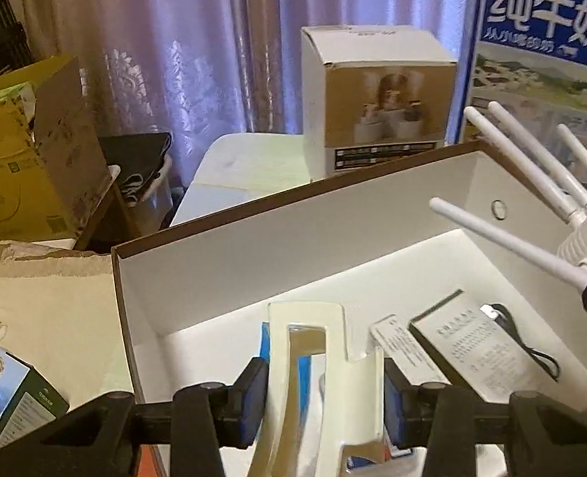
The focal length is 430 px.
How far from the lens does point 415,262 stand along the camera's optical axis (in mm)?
418

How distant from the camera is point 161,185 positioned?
145.3 cm

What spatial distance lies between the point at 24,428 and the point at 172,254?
0.452 m

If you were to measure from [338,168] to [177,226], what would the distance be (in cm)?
19.2

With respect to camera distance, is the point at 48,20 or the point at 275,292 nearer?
the point at 275,292

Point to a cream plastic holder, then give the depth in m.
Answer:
(314, 358), 0.156 m

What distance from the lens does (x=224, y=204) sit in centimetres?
50.3

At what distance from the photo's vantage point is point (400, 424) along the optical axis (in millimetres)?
100

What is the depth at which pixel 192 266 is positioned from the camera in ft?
1.080

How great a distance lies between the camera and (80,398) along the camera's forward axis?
0.613m

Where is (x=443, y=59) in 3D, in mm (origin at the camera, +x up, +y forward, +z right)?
(174, 364, 140)

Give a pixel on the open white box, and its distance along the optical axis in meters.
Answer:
[197, 267], 0.332 meters

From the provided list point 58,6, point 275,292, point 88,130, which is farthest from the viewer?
point 58,6

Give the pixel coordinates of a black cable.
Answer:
[529, 347]

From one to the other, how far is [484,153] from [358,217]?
140 millimetres

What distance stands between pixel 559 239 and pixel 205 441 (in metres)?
0.343

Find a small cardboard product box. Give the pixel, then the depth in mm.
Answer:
(374, 96), 376 mm

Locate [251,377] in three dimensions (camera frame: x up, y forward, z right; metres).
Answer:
(-0.042, 0.125, -0.013)

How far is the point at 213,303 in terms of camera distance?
36.7cm

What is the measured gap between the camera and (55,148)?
879mm
